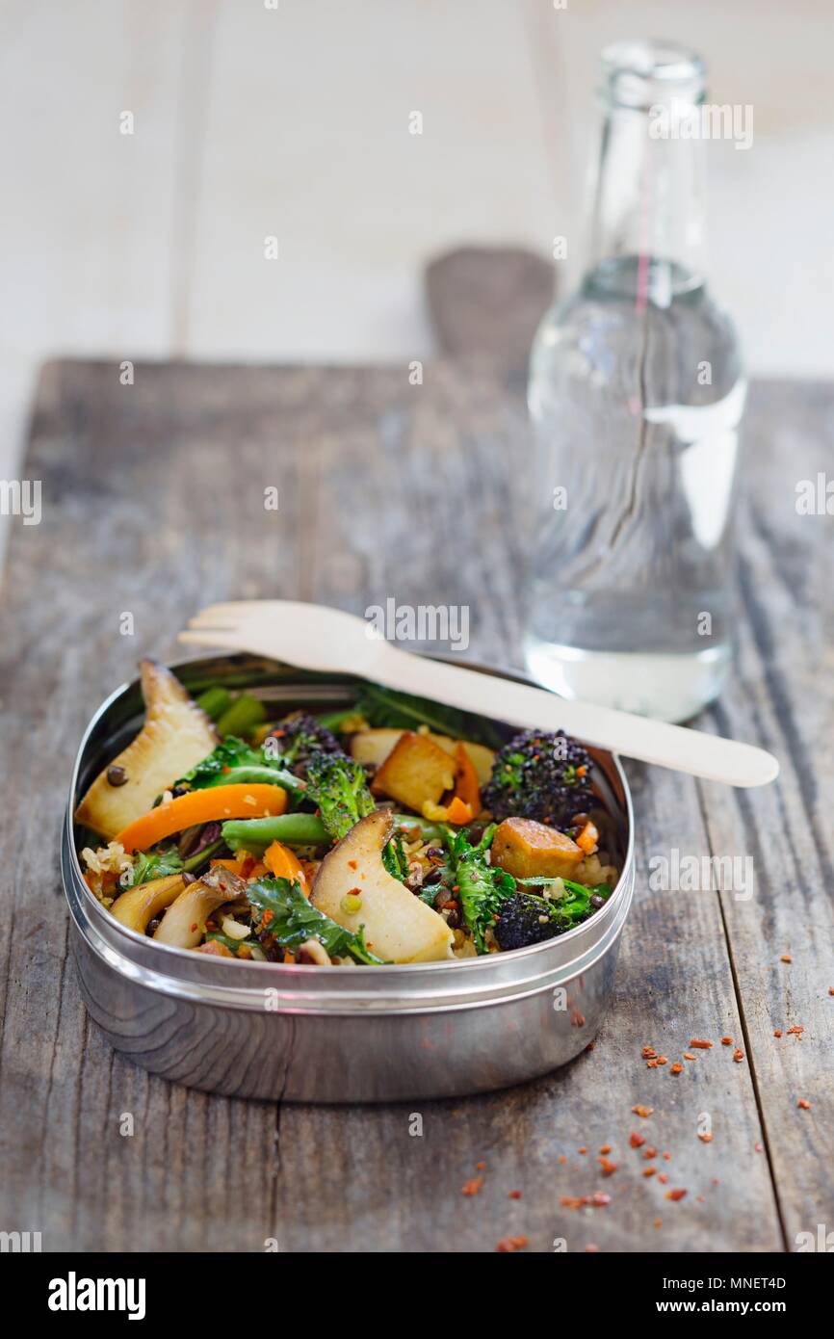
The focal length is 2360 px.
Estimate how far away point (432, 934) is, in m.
0.578
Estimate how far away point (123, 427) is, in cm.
90.8
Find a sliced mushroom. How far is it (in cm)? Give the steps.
Pixel: (148, 754)
Endpoints: (99, 831), (188, 694)
Span in pixels = √((188 - 99)² + (831 - 694)²) = 163 px
Actual span ≈ 4.5 cm
Depth = focal length × actual span / span in pixels = 2360 × 4.5 / 163 = 65.2 cm
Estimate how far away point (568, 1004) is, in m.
0.589
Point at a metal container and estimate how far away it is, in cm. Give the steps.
Pixel: (335, 1002)
Endpoints: (69, 909), (600, 1022)
Span in pixels = √((600 - 69)² + (1022 - 909)²) = 543 px
Actual span ≈ 13.3 cm
Depth = focal length × actual span / span in pixels = 2360 × 13.3 / 543 = 57.8 cm
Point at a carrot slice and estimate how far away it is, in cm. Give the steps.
Pixel: (202, 812)
Endpoints: (116, 838), (284, 790)
Span in pixels = √((284 - 116)² + (838 - 790)²) = 175 px
Actual span ≈ 4.6 cm
Depth = focal length × actual span / span in pixels = 2360 × 4.6 / 175 = 62.0 cm
